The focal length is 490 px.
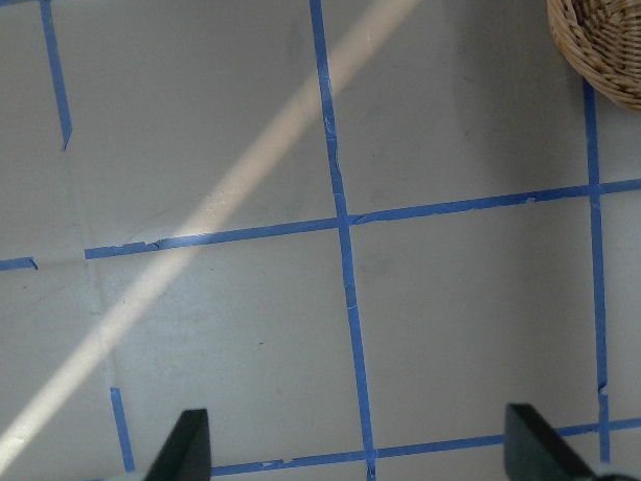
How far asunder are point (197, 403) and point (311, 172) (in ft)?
0.84

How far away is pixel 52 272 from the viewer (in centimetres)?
46.7

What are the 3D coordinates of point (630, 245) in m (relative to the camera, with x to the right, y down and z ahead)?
(0.292, 0.004, 0.458)

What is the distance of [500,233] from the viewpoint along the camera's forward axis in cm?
45.8

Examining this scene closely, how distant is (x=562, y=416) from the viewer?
483mm

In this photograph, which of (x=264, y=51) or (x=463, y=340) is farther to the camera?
(x=463, y=340)

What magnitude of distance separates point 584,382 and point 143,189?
465mm

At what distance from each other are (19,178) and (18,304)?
0.404 ft

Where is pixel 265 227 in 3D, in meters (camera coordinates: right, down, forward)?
(-0.052, -0.012, 0.459)

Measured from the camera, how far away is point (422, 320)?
470 millimetres

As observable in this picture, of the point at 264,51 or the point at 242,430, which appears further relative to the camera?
the point at 242,430

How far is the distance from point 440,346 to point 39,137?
428 mm

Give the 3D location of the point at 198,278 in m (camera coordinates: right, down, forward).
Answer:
(-0.117, 0.037, 0.466)

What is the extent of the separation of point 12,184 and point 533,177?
487 millimetres

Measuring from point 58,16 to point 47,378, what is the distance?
0.34 m

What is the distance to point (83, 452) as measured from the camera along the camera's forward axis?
19.42 inches

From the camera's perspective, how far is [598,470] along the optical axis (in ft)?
1.61

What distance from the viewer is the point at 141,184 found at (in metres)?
0.45

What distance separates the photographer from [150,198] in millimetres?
456

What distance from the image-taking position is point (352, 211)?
1.495 feet

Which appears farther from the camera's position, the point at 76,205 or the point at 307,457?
the point at 307,457
